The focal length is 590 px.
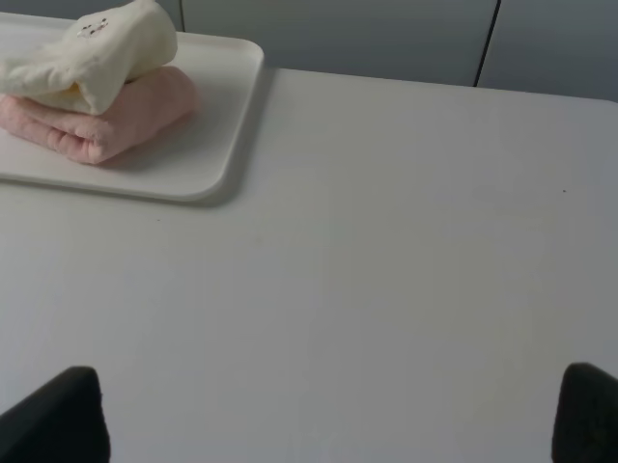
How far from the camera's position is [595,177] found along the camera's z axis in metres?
0.568

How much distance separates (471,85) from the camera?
2.532 ft

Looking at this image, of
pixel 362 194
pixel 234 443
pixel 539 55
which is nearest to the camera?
pixel 234 443

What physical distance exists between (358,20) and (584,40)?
26.8 centimetres

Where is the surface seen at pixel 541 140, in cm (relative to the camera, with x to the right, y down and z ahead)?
(23.2, -9.5, 60.0)

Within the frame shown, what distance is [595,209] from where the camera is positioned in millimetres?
539

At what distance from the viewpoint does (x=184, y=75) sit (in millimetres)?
594

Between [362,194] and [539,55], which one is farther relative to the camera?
[539,55]

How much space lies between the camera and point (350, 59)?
2.512 ft

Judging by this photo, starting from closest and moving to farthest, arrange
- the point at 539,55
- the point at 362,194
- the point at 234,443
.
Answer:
1. the point at 234,443
2. the point at 362,194
3. the point at 539,55

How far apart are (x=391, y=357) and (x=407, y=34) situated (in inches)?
18.03

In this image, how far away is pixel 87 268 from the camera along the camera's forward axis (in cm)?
46.1

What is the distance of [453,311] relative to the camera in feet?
1.492

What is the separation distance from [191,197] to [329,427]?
0.764 feet

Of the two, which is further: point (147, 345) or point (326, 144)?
point (326, 144)

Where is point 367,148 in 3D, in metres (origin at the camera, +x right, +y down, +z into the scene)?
(0.055, -0.084, 0.578)

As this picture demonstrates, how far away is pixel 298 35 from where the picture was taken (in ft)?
2.463

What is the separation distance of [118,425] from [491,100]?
48.9cm

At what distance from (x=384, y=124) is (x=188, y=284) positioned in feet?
0.887

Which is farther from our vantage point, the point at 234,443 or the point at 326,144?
the point at 326,144

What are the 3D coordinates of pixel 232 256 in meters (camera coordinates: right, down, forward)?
(-0.064, 0.018, 0.478)

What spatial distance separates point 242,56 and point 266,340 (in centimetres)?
37.5

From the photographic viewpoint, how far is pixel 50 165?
536 mm
